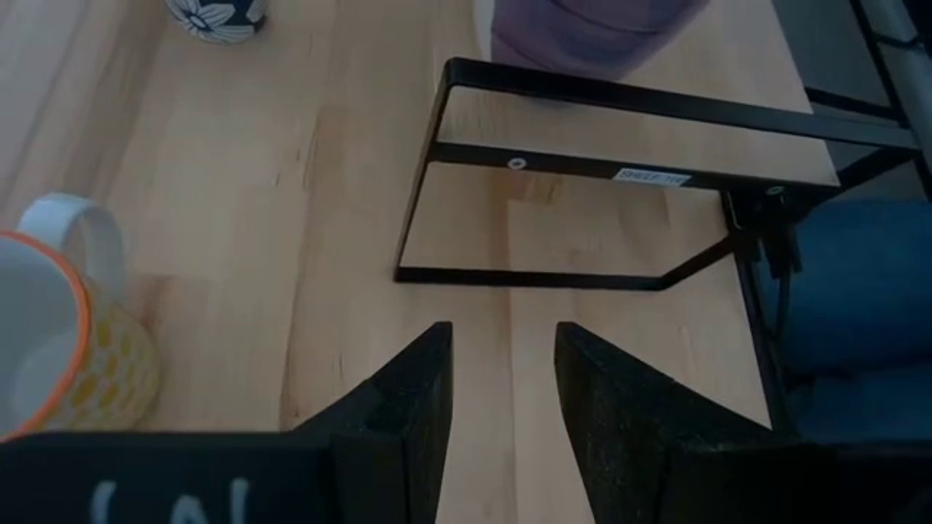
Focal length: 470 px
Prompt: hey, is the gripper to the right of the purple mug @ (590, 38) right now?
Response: No

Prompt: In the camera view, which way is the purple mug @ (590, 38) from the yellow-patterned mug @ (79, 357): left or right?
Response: Right

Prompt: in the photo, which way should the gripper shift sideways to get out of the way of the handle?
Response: Right

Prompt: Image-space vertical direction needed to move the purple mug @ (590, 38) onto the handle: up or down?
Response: Down

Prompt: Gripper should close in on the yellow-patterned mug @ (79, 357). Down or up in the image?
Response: Down

